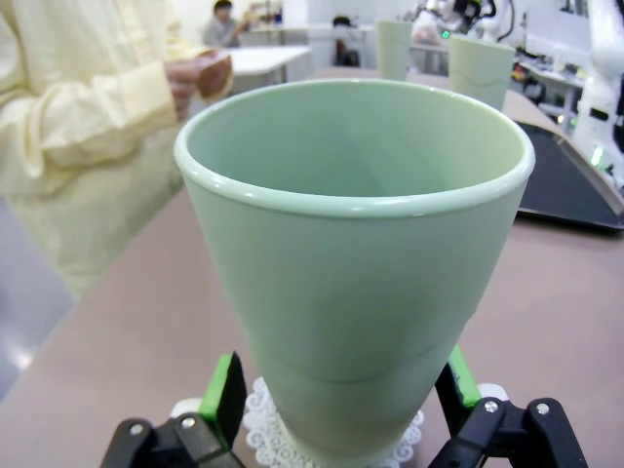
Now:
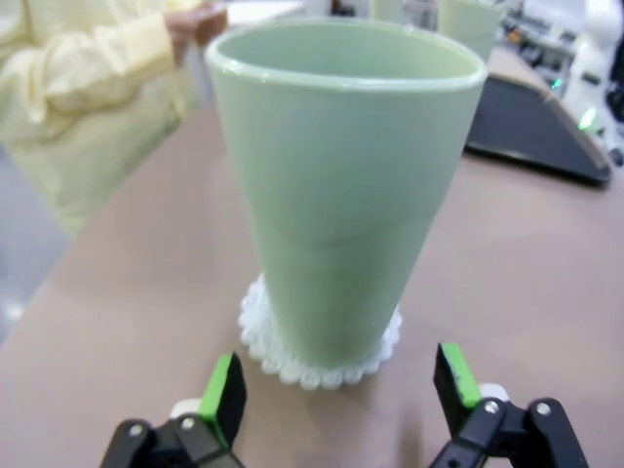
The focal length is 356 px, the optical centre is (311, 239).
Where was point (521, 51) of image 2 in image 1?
[524, 89]
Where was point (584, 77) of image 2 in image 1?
[592, 113]
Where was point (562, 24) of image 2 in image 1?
[563, 58]
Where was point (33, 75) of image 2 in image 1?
[29, 127]
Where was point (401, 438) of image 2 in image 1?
out of view
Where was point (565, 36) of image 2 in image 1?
[566, 70]
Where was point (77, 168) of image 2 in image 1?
[77, 224]
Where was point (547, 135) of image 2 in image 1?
[564, 183]
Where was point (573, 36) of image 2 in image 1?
[575, 69]
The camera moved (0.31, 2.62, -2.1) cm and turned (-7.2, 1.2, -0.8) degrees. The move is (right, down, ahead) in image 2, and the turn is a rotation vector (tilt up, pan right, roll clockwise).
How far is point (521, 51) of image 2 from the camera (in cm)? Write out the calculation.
Same point in image 1: (524, 89)
Lens distortion: too large to triangulate
Depth by eye ≈ 167.6 cm
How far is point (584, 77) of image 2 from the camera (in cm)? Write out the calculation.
Same point in image 1: (592, 113)
Lens distortion: too large to triangulate
Depth by eye ≈ 63.9 cm
